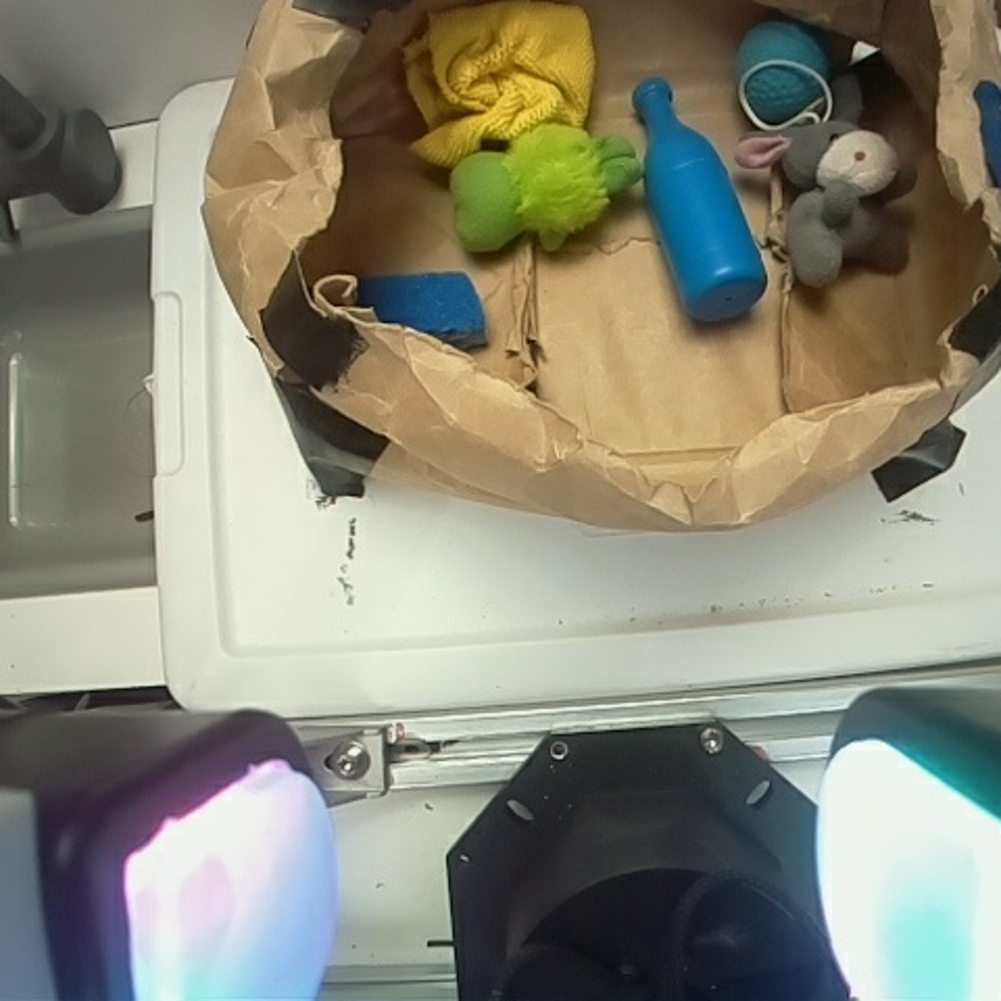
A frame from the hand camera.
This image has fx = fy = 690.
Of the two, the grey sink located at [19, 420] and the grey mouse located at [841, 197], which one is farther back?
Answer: grey sink
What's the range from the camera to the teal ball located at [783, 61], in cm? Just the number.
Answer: 25.9
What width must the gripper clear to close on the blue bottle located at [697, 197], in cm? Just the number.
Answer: 3.3
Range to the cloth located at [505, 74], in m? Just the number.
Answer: 0.264
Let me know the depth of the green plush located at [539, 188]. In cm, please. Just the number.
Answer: 25.9
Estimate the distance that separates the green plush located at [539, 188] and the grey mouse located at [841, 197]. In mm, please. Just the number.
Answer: 113
